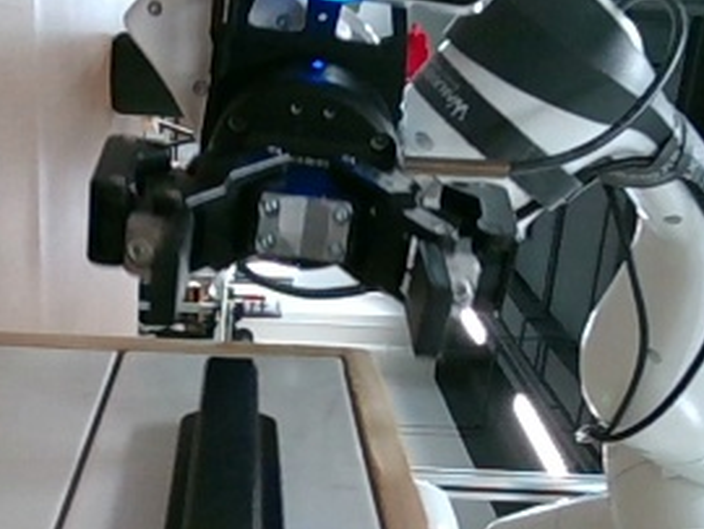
Query: What distance is the surface at column 674, row 233 from the camera at? A rough figure will do.
Result: 64 centimeters
Query: For my depth test, please say which of the surface at column 235, row 212 and the surface at column 556, row 147 is the farther object.
Result: the surface at column 556, row 147
Query: How far would I have to move to get from the surface at column 235, row 212 to the surface at column 674, row 233 in a straight line? A rough figure will do.
Result: 35 centimeters
